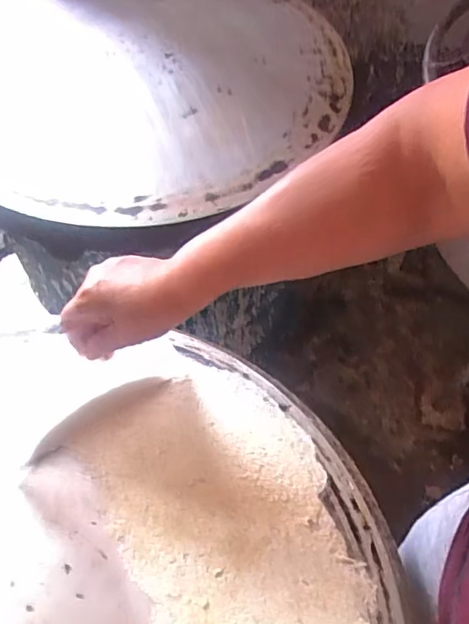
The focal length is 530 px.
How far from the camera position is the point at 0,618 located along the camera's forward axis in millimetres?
408

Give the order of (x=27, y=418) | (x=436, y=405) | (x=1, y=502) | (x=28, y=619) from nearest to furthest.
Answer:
(x=28, y=619) → (x=1, y=502) → (x=27, y=418) → (x=436, y=405)

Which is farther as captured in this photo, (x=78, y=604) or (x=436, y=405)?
(x=436, y=405)

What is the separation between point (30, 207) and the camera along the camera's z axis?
65.6 centimetres

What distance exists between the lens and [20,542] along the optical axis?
1.448 feet

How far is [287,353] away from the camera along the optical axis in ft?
4.327

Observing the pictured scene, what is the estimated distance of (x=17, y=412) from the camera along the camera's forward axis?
0.523 metres

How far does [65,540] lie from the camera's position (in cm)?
44.2

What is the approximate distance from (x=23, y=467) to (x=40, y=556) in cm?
8.2

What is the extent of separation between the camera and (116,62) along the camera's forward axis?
0.812 m

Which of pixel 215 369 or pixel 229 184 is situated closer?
pixel 215 369

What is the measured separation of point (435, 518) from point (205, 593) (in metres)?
0.228

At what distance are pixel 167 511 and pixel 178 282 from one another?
0.683 feet

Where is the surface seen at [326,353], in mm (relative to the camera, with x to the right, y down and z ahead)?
(235, 107, 1334)

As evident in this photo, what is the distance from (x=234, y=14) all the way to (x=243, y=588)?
2.825 ft

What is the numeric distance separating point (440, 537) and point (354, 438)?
0.896m

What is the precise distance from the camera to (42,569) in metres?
0.428

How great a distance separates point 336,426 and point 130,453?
0.942 m

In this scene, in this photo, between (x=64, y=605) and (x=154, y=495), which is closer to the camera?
(x=64, y=605)

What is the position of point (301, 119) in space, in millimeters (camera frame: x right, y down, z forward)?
(97, -274, 763)

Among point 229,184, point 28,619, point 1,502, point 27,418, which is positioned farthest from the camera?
point 229,184

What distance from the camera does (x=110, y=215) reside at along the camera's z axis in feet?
2.127

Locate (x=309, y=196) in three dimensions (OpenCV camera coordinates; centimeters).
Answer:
(4.8, -7.3, 33.7)
